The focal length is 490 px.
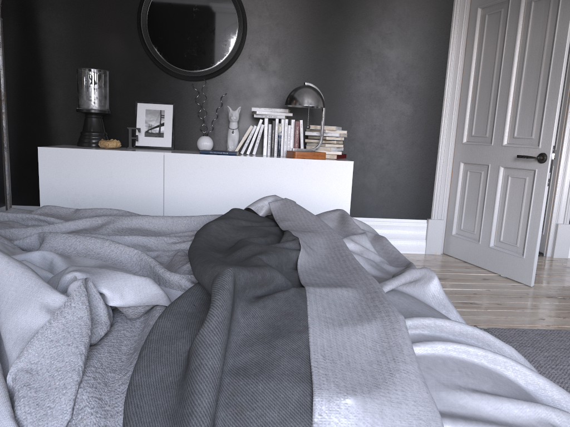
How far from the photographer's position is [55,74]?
4204 millimetres

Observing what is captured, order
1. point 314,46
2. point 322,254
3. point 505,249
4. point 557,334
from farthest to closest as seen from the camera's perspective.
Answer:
point 314,46
point 505,249
point 557,334
point 322,254

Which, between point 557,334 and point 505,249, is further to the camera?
point 505,249

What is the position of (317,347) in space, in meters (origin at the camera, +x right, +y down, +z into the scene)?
(0.06, 0.22, 0.89)

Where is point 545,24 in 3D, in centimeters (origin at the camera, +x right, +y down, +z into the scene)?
(194, -148, 367)

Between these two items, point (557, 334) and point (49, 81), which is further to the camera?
point (49, 81)

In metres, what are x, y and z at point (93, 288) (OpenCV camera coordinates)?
(-0.39, 0.13, 1.01)

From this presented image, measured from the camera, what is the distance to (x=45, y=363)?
829 millimetres

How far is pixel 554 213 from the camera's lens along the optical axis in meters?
4.82

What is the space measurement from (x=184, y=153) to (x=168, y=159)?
126mm

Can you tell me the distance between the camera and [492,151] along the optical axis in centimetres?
416

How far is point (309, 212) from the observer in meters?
2.09

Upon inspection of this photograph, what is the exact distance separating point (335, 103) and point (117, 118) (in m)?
1.93

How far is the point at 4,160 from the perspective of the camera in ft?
9.53

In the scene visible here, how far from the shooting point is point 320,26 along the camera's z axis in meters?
4.31

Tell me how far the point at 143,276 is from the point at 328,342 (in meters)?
0.52

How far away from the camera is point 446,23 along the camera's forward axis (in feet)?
14.4

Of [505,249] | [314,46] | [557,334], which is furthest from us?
[314,46]

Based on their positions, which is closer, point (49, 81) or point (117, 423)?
point (117, 423)

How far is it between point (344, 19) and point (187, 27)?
136 cm

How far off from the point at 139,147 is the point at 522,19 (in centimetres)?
328

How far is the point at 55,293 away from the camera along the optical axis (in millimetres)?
941

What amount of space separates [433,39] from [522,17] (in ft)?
2.52
